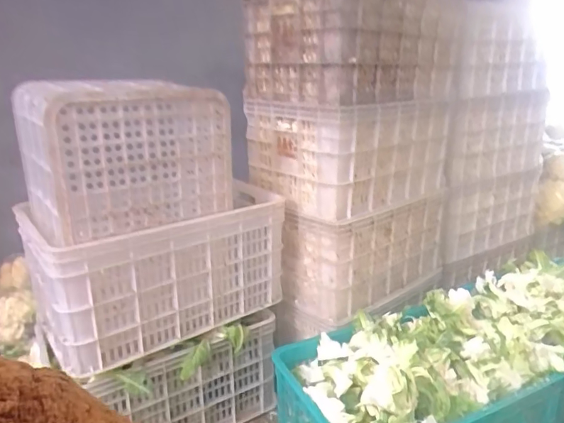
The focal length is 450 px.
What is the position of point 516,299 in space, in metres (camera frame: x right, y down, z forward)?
(0.592, 0.223, 1.108)

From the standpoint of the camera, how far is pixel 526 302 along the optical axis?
43.03 inches

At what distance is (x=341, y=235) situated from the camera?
1024 mm

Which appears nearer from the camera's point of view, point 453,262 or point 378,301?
point 378,301

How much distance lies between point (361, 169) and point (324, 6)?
35.7 centimetres

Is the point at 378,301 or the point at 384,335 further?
the point at 378,301

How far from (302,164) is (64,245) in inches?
20.90

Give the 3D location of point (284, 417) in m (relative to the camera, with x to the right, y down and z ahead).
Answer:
(0.006, 0.439, 0.952)

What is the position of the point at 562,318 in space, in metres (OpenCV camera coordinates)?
(0.642, 0.244, 1.001)

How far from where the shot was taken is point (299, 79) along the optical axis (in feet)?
3.380

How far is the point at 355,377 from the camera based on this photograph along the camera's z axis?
2.816ft

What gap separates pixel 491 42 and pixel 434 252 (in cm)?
61.6

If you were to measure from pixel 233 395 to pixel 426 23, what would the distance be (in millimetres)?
1011

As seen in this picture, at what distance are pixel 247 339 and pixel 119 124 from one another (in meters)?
0.573

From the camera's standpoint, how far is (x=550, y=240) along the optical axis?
176.1 centimetres

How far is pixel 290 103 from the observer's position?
103.6cm

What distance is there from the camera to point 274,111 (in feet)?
3.591

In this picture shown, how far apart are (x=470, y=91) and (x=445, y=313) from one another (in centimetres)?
72.8

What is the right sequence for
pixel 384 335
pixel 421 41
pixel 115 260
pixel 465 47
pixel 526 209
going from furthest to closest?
pixel 526 209
pixel 465 47
pixel 421 41
pixel 384 335
pixel 115 260

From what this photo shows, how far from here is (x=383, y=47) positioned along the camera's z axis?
968 millimetres

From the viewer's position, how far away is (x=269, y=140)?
3.646 ft

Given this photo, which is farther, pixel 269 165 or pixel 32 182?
pixel 269 165

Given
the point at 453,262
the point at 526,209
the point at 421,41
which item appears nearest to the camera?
the point at 421,41
